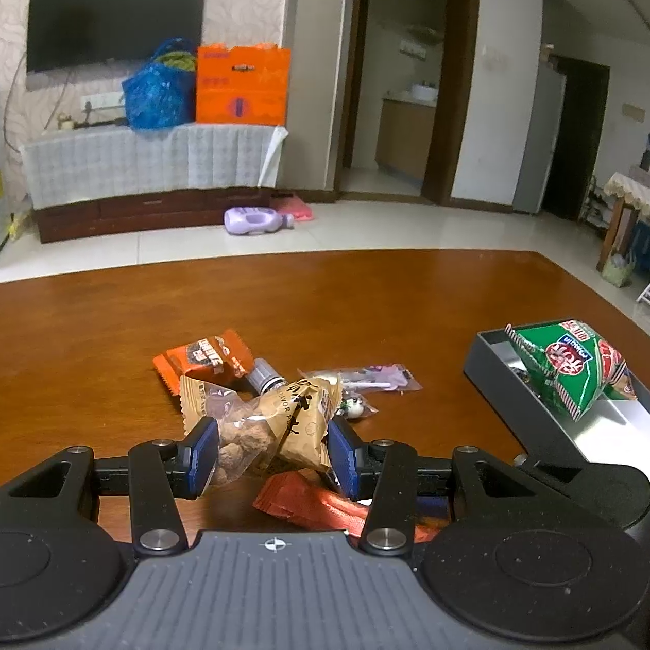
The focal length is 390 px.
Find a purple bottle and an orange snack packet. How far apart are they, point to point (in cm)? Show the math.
Purple bottle: at (241, 221), depth ≈ 177.9 cm
Orange snack packet: at (219, 360), depth ≈ 29.5 cm
Gap across the image ≈ 56.1 cm
Depth gap = 177.9 - 29.5 = 148.4 cm
Straight-line distance = √(gap across the image² + depth gap²) = √(56.1² + 148.4²) = 158.6 cm
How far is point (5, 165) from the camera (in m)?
1.641
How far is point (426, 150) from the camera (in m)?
2.918
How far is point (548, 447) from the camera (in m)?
0.232
